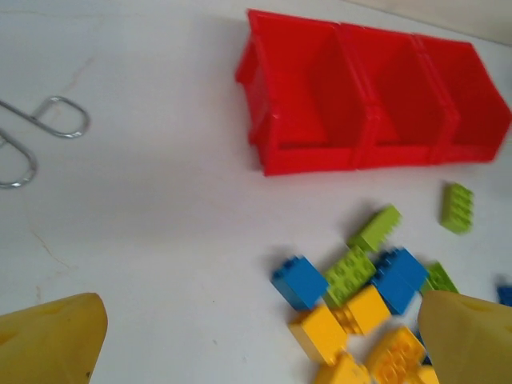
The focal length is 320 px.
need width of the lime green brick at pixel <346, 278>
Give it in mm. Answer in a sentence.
The lime green brick at pixel <346, 278> measures 34 mm across.

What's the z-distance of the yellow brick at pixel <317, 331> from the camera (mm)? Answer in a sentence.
The yellow brick at pixel <317, 331> lies at roughly 276 mm from the camera.

